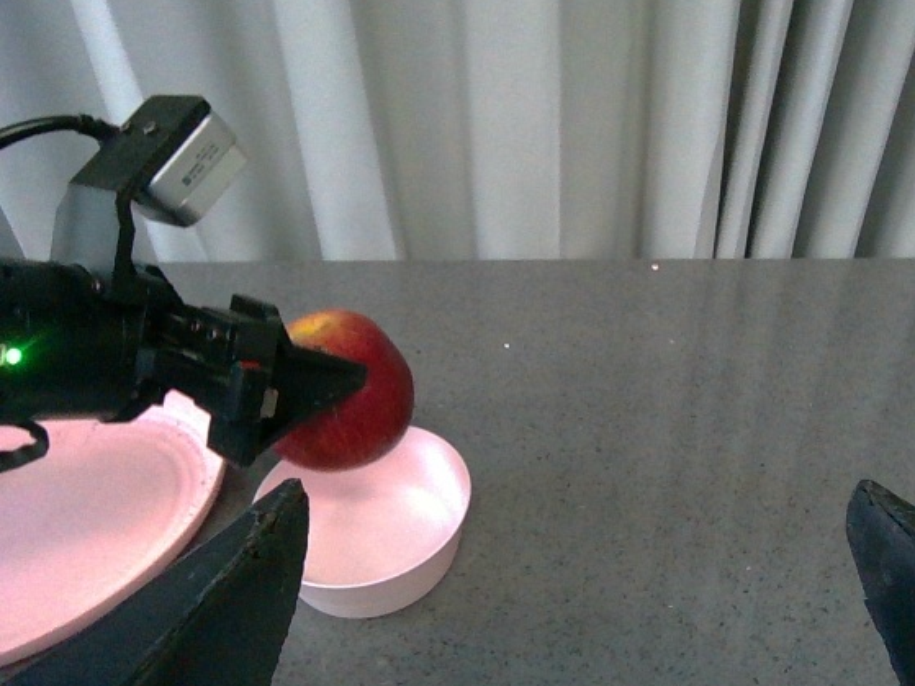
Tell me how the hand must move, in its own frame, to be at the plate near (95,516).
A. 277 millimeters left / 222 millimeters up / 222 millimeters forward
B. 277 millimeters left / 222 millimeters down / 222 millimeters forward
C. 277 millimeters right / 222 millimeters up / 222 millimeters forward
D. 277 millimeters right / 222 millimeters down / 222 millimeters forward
B
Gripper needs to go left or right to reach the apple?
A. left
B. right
A
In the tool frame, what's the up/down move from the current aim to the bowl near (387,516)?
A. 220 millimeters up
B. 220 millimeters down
B
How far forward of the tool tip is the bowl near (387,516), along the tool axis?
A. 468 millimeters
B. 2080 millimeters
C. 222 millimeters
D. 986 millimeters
C
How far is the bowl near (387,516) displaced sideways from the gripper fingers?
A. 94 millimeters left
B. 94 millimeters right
A
